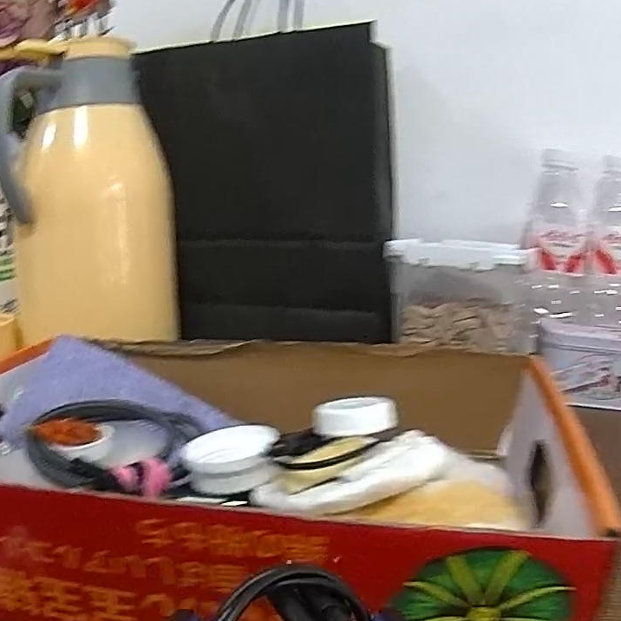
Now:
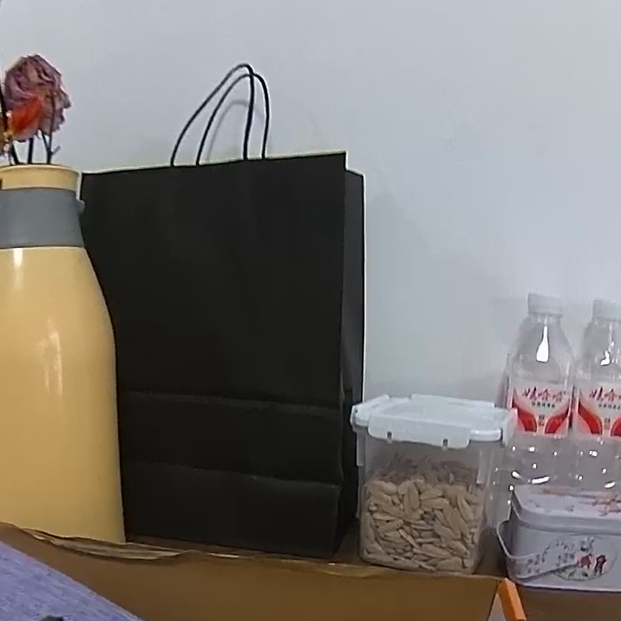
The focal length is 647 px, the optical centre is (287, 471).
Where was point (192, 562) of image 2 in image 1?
[254, 352]
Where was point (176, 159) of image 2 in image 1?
[218, 36]
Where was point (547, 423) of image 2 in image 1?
[566, 262]
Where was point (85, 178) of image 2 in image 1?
[136, 55]
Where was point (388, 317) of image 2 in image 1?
[417, 173]
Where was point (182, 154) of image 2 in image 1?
[223, 32]
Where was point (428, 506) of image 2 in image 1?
[459, 326]
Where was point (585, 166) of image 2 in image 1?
[591, 41]
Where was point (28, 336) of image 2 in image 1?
[95, 180]
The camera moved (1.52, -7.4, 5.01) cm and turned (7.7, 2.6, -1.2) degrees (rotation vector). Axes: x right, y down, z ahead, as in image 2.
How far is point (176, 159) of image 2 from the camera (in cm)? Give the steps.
In image 1: (218, 36)
Lens distortion: too large to triangulate
Depth ≈ 59.7 cm
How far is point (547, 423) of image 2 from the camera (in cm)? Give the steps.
In image 1: (566, 262)
Lens distortion: too large to triangulate
Depth ≈ 52.8 cm
